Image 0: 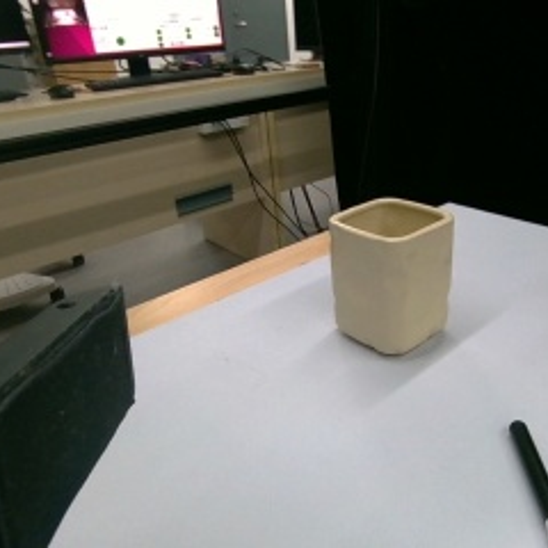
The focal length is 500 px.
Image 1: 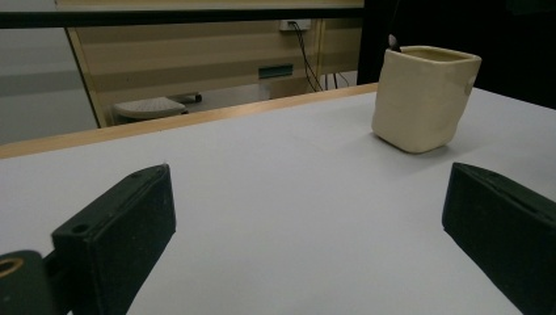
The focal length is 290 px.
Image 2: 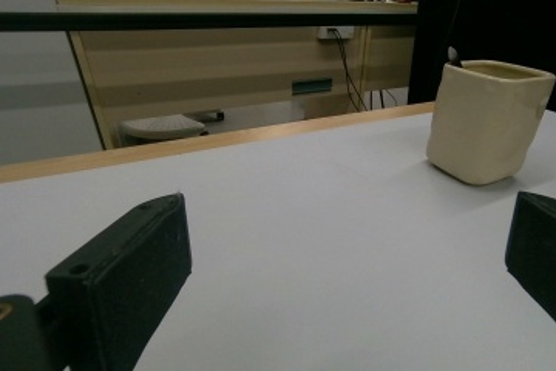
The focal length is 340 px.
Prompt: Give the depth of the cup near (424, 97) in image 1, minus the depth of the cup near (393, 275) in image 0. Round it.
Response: -8cm

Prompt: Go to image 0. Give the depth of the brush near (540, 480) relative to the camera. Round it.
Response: Approximately 28cm

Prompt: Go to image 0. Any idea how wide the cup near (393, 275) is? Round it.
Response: Approximately 10cm

